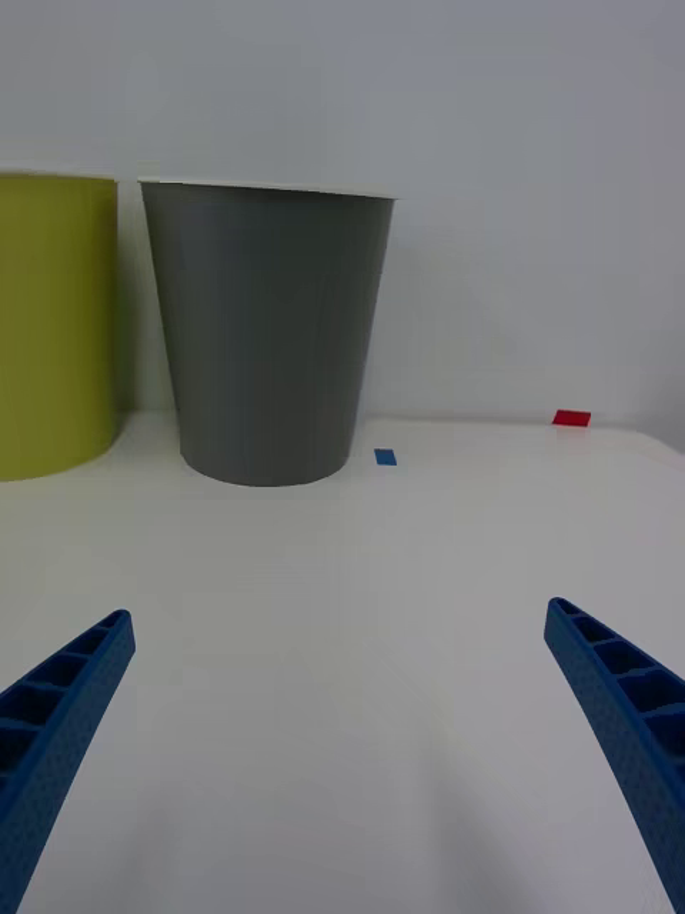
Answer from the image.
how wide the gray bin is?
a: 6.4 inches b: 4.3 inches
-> a
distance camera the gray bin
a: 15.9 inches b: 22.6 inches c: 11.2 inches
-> a
